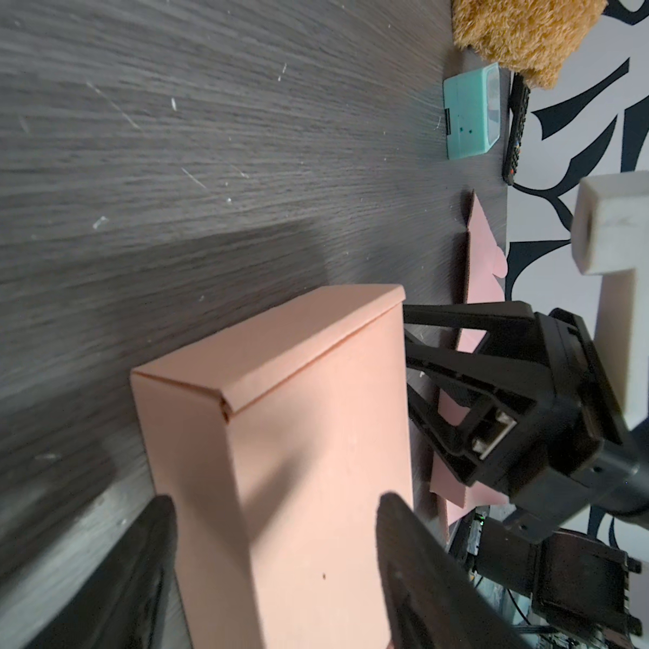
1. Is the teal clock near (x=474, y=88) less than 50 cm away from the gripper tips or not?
yes
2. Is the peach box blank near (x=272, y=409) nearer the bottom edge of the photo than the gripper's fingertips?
no
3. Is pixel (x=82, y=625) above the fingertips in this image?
no
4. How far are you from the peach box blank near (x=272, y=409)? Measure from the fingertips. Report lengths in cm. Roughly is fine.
3 cm
